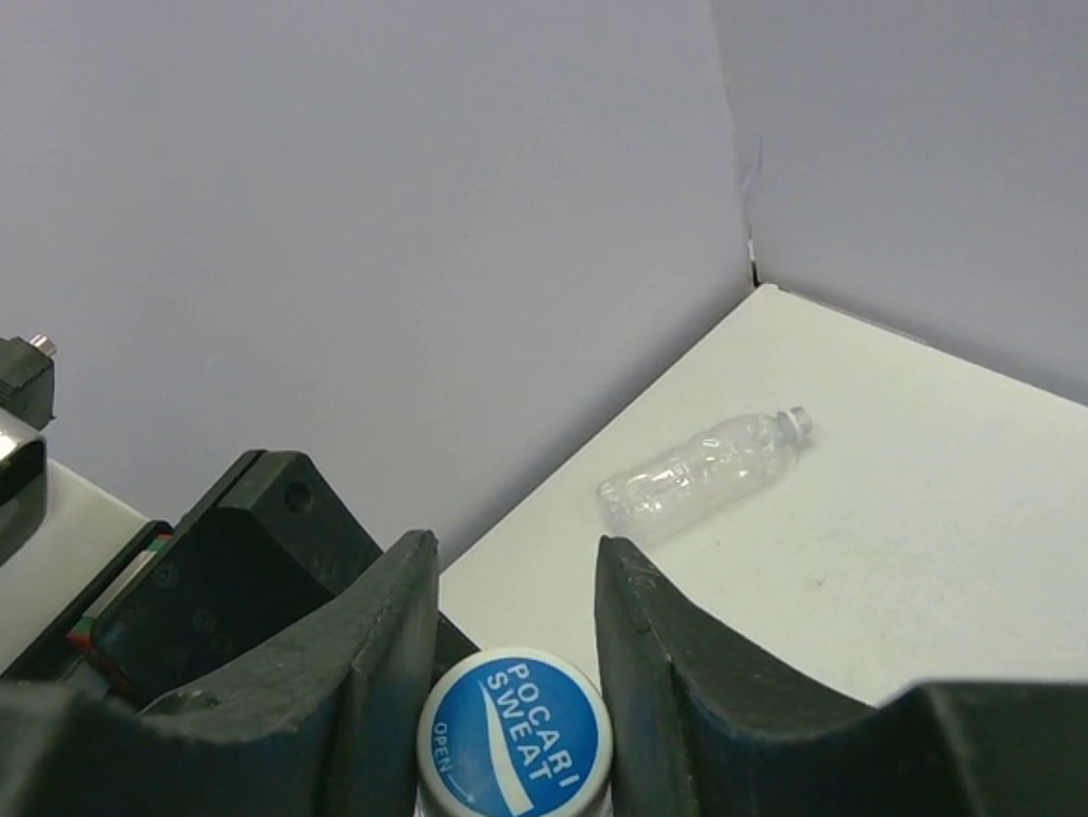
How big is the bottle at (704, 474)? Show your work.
Real size ≈ 22.1 cm
Edge pixels: (607, 522), (810, 423)
Size in pixels = √((810 − 607)² + (522 − 423)²) = 226 px
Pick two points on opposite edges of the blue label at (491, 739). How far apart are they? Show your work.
Real size ≈ 2.4 cm
Edge pixels: (432, 739), (597, 739)
Size in pixels = 597 − 432 = 165 px
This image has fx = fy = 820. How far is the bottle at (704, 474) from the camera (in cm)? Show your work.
Distance from the camera = focal length × real size / size in pixels = 820 × 22.1 / 226 = 80.2 cm
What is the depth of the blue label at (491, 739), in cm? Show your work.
Distance from the camera = focal length × real size / size in pixels = 820 × 2.4 / 165 = 11.9 cm
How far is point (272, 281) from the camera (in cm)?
58.0
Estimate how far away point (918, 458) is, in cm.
73.2
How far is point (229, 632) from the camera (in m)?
0.187
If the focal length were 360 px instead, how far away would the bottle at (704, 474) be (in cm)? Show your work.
Distance from the camera = focal length × real size / size in pixels = 360 × 22.1 / 226 = 35.2 cm
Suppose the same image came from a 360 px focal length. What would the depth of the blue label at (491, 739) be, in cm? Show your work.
Distance from the camera = focal length × real size / size in pixels = 360 × 2.4 / 165 = 5.2 cm
